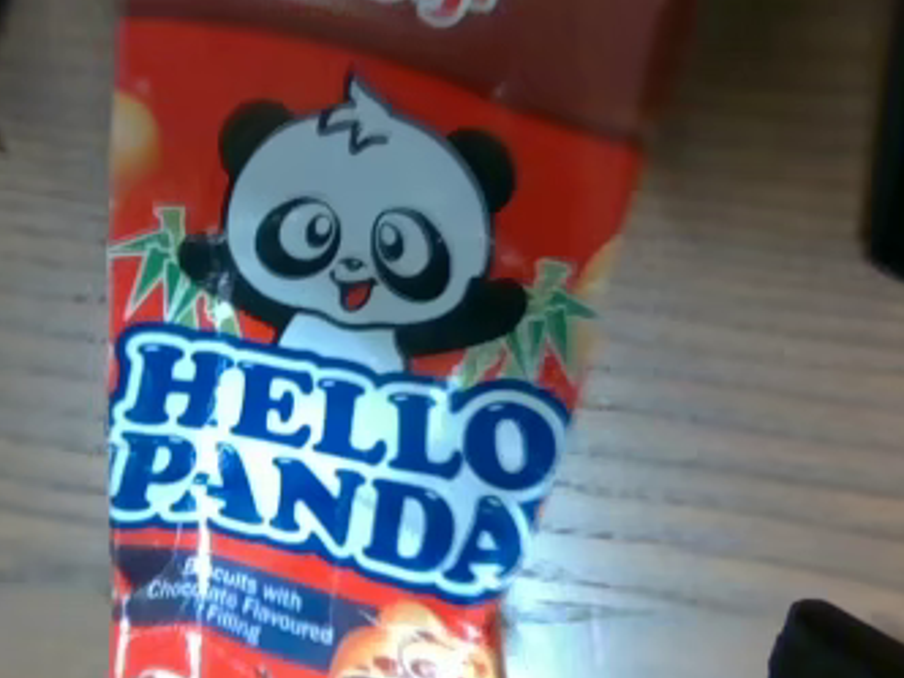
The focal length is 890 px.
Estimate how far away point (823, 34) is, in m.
0.13
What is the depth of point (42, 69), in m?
0.14
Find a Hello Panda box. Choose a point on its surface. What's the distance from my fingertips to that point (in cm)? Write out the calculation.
Where the fingertips would meet: at (347, 646), depth: about 9.5 cm
Hello Panda box: at (407, 20), depth: about 9.0 cm
Ahead = object depth - fingertip depth = 9.0 - 9.5 = -0.5 cm
Right of the fingertips: about 0.6 cm
Down from the fingertips: about -6.6 cm
Distance = sqrt(ahead^2 + right^2 + down^2) = sqrt((-0.5)^2 + 0.6^2 + (-6.6)^2) = 6.6 cm
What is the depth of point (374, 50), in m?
0.09
